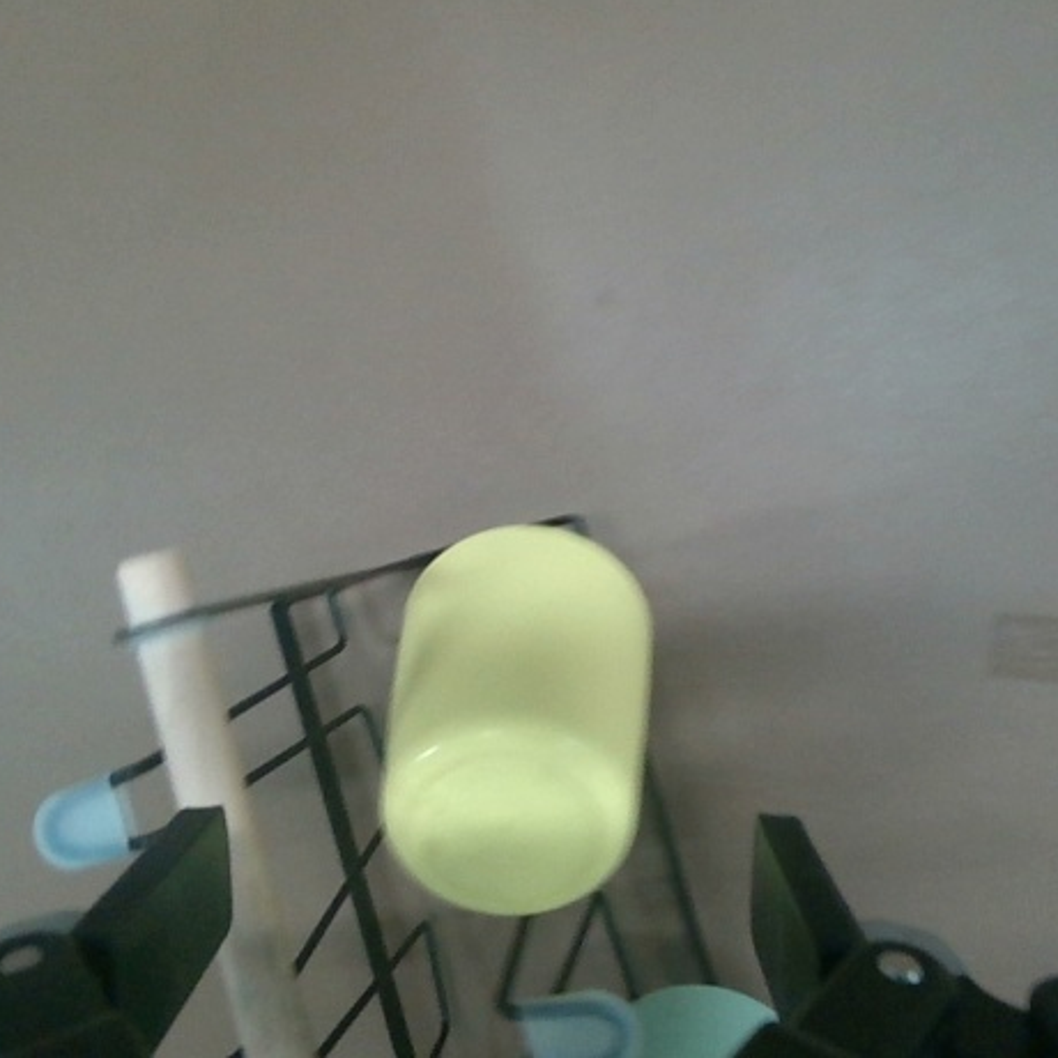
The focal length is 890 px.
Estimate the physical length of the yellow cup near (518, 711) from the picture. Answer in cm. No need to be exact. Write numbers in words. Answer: nine centimetres
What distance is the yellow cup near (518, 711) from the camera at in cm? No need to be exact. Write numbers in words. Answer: twenty centimetres
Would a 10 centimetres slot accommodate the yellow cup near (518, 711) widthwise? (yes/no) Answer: yes
